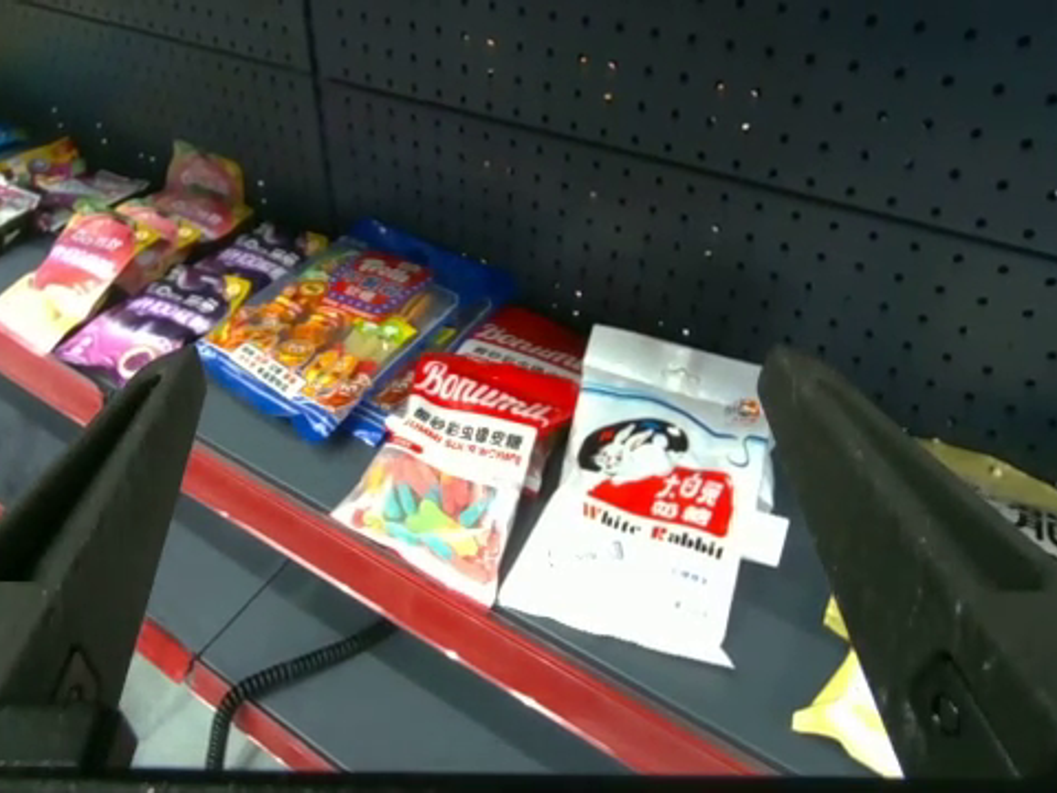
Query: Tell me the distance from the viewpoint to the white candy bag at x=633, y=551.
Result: 44.8 cm
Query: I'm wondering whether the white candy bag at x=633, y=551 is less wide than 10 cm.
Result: no
